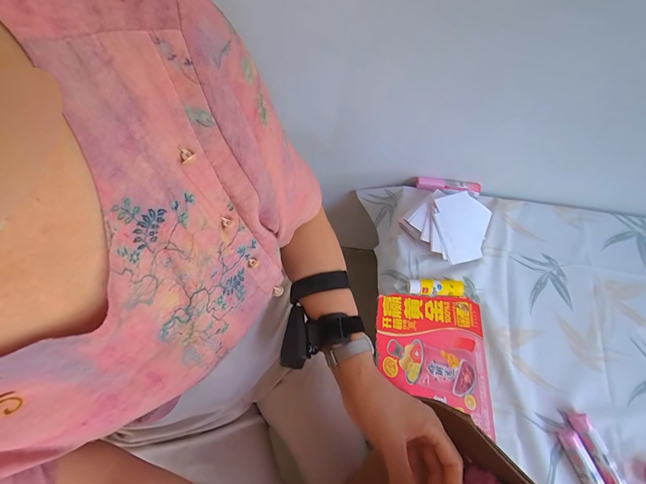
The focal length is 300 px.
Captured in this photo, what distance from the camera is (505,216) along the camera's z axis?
0.651 metres

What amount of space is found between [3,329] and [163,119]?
0.471ft

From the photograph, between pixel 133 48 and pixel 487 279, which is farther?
pixel 487 279

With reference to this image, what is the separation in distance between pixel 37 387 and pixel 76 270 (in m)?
0.083

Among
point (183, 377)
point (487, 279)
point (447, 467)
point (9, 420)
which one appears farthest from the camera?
point (487, 279)

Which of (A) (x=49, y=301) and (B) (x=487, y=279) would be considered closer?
(A) (x=49, y=301)

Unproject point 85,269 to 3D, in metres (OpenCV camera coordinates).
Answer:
(-0.138, 0.016, 0.172)

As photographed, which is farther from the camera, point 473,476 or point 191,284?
point 473,476

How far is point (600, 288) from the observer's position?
1.975 feet

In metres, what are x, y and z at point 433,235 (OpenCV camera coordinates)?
(0.225, -0.013, 0.599)

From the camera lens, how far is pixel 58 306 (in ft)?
0.562

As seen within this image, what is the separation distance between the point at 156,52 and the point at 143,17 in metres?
0.017

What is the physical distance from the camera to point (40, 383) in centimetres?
18.2

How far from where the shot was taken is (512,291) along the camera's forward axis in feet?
1.954

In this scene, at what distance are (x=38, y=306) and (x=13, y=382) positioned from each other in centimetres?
4.9

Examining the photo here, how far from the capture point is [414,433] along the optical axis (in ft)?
0.984

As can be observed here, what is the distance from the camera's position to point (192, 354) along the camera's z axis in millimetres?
259

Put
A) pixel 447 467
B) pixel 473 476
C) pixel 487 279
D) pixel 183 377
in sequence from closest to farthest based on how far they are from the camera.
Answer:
pixel 183 377 → pixel 447 467 → pixel 473 476 → pixel 487 279

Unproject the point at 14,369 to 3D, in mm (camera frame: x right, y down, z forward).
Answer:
(-170, 71, 162)

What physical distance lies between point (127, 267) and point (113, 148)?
71 mm

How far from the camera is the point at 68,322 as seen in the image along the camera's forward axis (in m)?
0.179

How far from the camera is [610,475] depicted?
1.519 ft

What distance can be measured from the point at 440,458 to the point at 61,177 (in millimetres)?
390
